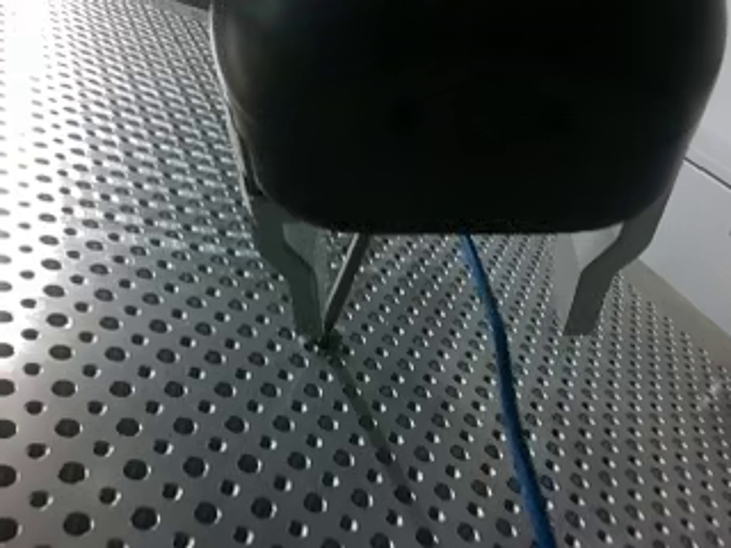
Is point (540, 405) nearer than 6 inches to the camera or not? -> No
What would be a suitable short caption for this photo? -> A gripper hangs over a perforated metal surface with a cable running across it.
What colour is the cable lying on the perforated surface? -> The cable is blue.
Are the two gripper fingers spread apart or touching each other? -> Spread apart
